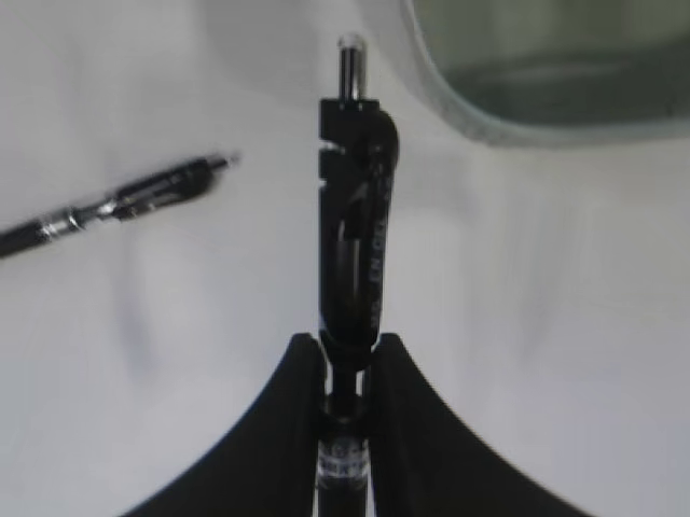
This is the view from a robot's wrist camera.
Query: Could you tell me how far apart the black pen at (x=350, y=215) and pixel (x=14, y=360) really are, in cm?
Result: 23.5 centimeters.
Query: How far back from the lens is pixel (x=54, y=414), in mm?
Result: 257 millimeters.
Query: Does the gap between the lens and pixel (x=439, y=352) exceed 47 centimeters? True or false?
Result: False.
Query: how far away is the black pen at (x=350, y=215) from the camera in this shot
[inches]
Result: 4.0 inches.
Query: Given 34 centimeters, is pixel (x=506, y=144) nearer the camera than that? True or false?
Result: True.
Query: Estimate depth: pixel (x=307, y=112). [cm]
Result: 24.2 centimeters.
